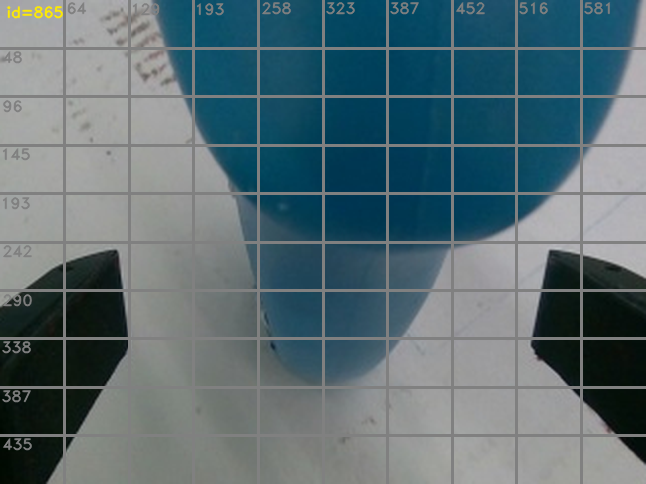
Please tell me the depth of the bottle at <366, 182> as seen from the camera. 4.0 cm
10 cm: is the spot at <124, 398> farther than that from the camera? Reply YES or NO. YES
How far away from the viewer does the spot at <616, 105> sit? 23.6 cm
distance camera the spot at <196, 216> 20.1 cm
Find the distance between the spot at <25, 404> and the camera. 5.9 cm
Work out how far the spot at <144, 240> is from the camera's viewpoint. 19.5 cm
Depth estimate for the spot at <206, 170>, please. 21.1 cm
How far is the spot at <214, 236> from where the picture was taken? 19.7 cm
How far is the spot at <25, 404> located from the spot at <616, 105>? 27.8 cm
